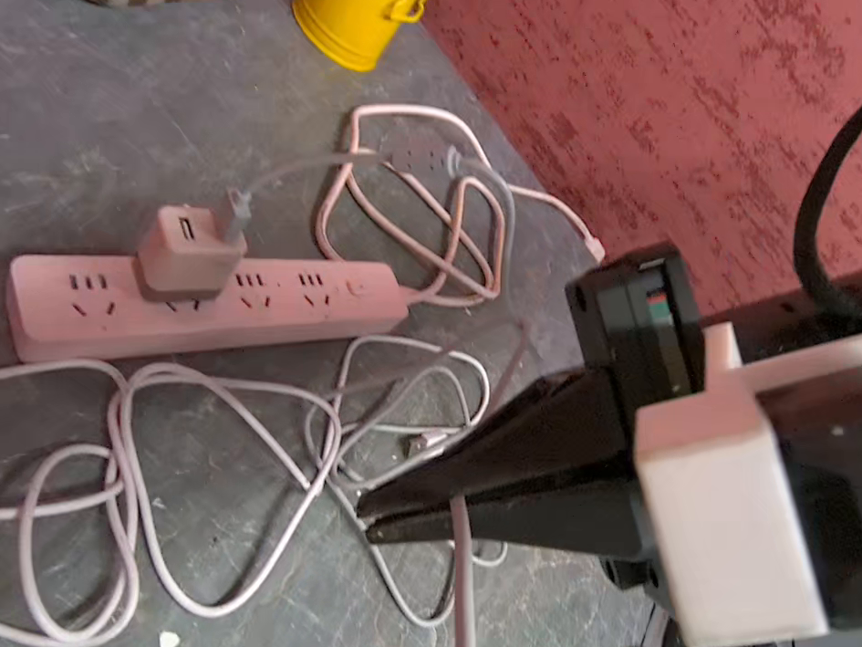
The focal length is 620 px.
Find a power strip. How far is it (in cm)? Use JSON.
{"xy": [79, 306], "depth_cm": 29.3}
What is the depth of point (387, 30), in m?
0.581
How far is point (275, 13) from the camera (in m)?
0.567
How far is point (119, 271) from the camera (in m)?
0.314
